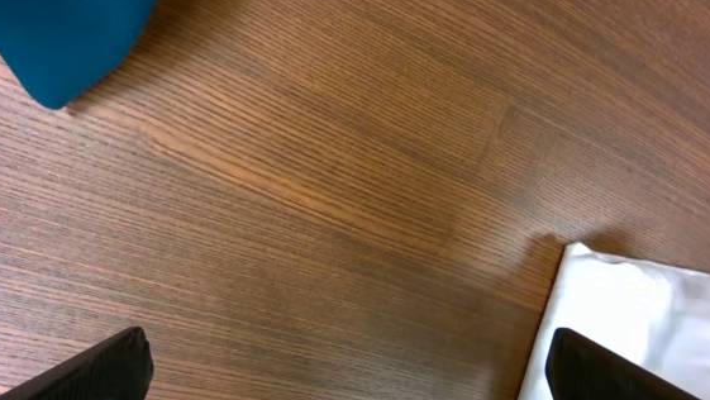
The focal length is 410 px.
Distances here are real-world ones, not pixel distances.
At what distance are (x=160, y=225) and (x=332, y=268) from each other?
86 millimetres

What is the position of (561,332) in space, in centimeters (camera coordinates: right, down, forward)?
(4.6, 3.0, 9.2)

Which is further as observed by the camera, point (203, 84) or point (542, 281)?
point (542, 281)

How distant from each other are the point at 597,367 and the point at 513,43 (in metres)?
0.195

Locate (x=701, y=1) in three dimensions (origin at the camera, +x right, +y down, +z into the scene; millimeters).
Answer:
(220, -126, 261)

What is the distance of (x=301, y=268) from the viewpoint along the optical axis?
0.209 meters

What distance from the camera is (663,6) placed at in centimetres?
25.3

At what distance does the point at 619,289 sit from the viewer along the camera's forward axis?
248 mm

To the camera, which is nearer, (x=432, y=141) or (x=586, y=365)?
(x=586, y=365)

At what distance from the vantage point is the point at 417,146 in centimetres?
21.8

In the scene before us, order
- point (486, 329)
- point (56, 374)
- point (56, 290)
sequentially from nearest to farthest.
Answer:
point (56, 374), point (56, 290), point (486, 329)

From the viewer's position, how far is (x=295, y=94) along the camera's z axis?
0.646 feet

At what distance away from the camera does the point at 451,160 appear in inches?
8.87

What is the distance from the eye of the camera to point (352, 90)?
20.5 cm

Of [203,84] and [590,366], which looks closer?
[590,366]

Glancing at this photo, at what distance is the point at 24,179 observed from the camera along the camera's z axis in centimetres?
17.0

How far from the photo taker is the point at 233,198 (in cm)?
19.5

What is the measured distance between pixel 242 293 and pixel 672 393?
175mm

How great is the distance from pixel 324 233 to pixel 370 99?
0.072 metres

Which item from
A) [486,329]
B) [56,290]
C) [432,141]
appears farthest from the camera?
[486,329]

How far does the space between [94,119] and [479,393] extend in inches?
10.07

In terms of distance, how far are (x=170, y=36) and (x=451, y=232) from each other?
0.559 feet

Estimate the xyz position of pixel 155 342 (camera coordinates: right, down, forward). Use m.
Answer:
(-0.095, 0.068, 0.193)
